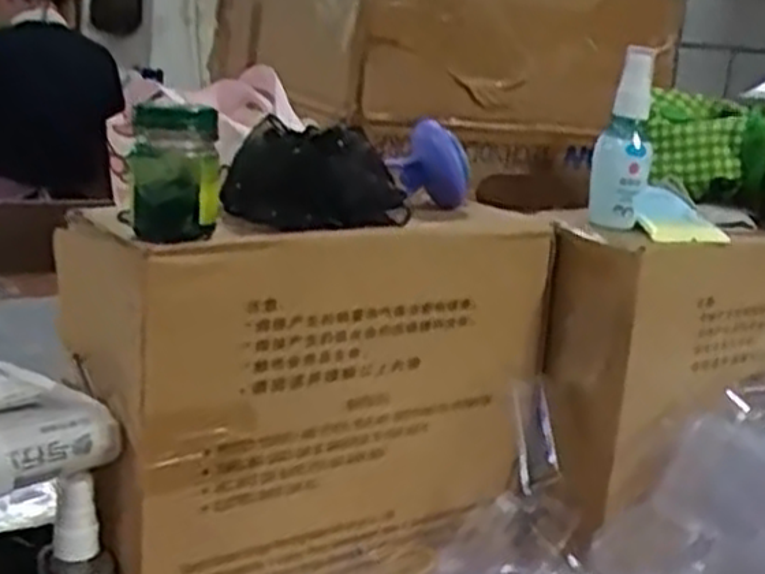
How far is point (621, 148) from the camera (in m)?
0.645
